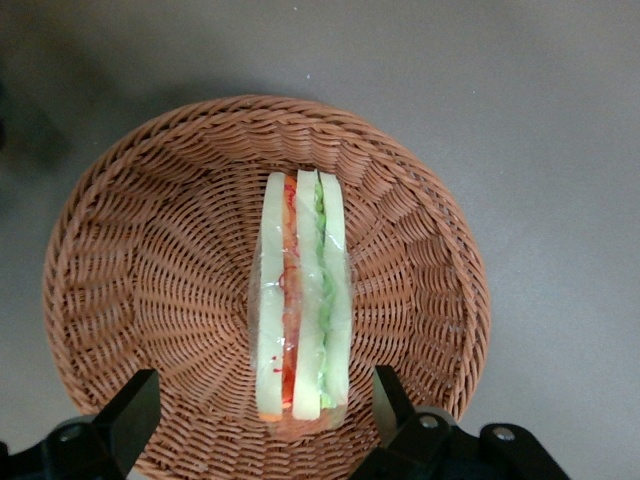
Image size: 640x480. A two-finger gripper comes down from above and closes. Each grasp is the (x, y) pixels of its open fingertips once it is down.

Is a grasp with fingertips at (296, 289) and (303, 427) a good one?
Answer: No

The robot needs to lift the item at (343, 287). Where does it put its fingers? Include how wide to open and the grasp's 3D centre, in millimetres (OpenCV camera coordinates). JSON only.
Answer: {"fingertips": [[246, 359], [368, 338]], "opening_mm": 64, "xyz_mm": [-8, 53, 198]}

